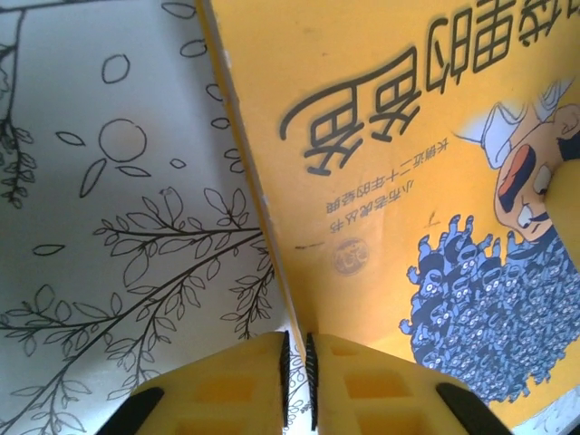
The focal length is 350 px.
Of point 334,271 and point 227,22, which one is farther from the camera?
point 334,271

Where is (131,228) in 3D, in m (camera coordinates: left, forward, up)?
(0.035, 0.077, -0.002)

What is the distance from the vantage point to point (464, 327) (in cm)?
11.3

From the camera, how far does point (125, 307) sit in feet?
0.267

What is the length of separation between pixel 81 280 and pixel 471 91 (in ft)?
0.323

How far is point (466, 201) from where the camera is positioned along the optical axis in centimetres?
9.5

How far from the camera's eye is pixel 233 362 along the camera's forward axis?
7.3 centimetres

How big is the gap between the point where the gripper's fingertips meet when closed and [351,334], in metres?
0.015

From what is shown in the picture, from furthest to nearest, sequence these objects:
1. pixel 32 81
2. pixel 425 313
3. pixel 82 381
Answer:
pixel 425 313
pixel 82 381
pixel 32 81

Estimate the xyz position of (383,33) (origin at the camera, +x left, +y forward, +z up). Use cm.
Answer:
(-1.9, 7.2, 3.8)

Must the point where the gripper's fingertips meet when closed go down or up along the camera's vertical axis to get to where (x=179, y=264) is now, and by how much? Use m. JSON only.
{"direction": "up", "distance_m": 0.023}

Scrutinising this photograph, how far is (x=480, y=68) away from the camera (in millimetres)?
81

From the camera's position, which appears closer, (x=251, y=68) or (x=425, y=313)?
(x=251, y=68)

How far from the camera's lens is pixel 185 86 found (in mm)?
72

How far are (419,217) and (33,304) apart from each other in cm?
9.1

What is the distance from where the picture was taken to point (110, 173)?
72mm

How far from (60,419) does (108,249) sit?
45mm

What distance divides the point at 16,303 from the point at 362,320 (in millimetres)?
81

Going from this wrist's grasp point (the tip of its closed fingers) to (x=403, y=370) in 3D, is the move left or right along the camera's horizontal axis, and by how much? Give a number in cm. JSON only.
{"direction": "right", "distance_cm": 2.0}

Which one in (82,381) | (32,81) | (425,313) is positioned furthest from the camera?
(425,313)

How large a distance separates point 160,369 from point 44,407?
26 mm

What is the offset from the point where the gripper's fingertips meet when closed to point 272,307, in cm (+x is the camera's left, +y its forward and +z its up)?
(0.7, 0.3, 1.0)

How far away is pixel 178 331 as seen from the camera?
0.289 feet

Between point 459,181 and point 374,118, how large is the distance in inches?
1.22

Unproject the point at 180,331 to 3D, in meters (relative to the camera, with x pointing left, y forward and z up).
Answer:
(0.028, 0.088, -0.028)

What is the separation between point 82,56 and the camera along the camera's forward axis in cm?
6.4

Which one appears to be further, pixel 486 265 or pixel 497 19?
pixel 486 265
